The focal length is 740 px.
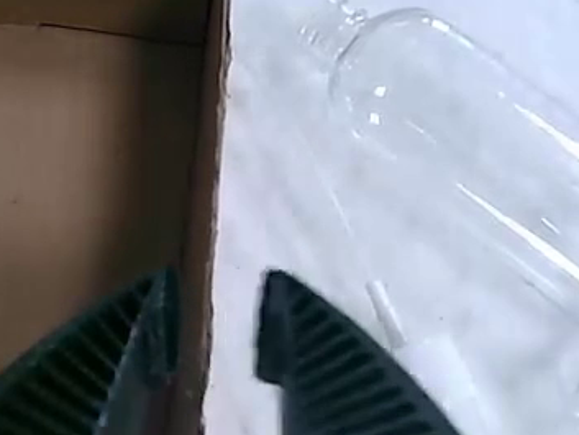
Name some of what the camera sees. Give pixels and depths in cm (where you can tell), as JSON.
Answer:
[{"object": "box wall", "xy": [210, 151]}, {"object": "thin tube", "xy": [386, 314], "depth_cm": 20.0}]

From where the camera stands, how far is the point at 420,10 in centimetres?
25.0

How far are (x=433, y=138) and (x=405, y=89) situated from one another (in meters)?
0.019

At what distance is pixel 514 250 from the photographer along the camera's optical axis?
215 mm

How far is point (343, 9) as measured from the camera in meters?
0.245

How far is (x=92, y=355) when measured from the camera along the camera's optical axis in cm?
10.9

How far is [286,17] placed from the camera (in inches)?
9.44

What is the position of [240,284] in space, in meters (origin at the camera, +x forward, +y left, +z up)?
(0.198, 0.013, -0.018)

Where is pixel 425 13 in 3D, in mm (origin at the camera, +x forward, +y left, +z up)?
(249, -45, 67)

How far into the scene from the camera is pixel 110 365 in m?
0.108

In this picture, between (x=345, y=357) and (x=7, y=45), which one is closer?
(x=345, y=357)

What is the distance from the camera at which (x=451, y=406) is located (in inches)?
7.57

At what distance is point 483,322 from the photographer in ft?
0.669

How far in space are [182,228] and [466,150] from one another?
90mm

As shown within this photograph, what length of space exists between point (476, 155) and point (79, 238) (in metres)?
0.120

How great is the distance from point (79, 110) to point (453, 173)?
0.112 metres

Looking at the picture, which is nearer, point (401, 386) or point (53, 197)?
point (401, 386)

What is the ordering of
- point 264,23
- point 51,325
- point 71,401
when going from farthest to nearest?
point 264,23 → point 51,325 → point 71,401
